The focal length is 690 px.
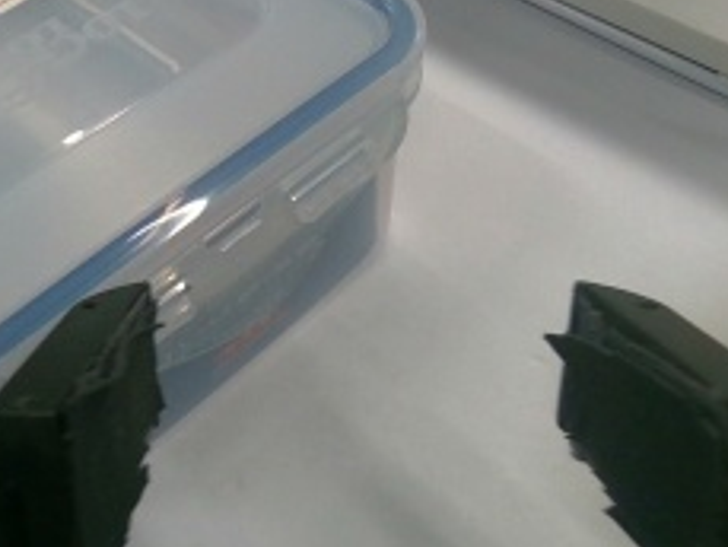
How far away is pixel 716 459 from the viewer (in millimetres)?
70

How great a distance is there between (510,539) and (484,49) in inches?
6.25

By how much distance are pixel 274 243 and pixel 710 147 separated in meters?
0.145

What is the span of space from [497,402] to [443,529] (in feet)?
0.108

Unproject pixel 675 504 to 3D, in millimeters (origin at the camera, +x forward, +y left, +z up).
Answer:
(76, -33, -25)

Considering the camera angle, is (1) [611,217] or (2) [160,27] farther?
(1) [611,217]

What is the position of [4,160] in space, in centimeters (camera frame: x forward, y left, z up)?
(11.8, 6.4, 2.0)

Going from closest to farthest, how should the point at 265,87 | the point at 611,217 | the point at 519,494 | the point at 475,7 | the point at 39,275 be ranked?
the point at 39,275 < the point at 265,87 < the point at 519,494 < the point at 611,217 < the point at 475,7

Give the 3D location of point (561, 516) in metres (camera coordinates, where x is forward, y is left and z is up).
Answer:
(0.151, -0.042, -0.052)

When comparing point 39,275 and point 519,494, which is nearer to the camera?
point 39,275

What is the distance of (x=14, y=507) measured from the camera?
65 mm

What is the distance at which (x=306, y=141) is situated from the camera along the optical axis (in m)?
0.123

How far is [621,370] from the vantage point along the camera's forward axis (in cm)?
8.5

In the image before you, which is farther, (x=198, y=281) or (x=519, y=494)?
(x=519, y=494)

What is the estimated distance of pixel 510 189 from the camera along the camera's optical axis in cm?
20.2

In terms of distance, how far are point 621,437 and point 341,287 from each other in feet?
0.349

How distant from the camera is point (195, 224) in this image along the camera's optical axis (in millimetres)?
114

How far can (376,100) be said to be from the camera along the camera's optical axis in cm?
13.1

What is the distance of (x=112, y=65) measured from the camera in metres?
0.131

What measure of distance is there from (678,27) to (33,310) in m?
0.203

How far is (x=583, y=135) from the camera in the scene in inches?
8.41

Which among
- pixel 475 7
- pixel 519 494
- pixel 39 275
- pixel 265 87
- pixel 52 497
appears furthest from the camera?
pixel 475 7
